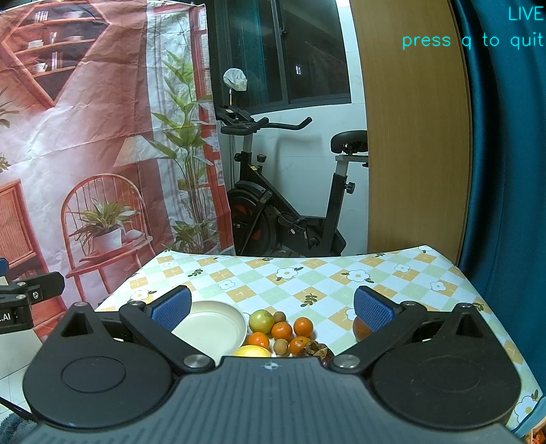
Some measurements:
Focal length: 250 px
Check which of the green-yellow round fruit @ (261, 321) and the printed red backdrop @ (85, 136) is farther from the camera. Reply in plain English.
The printed red backdrop is the farther one.
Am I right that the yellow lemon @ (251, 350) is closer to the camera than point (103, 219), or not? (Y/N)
Y
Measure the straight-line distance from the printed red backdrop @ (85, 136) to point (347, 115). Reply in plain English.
Best guess: 50.5 inches.
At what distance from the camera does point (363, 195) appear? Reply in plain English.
53.6 inches from the camera.
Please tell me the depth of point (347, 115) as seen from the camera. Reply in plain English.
Close to 49.4 inches.
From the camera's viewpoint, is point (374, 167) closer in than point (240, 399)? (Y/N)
N
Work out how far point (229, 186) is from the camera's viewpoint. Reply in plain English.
Estimated at 67.1 inches.
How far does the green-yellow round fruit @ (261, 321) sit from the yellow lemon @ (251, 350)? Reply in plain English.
They're about 3.4 inches apart.
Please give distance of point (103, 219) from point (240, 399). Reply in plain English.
Roughly 44.8 inches.
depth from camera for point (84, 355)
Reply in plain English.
1.9 inches from the camera.
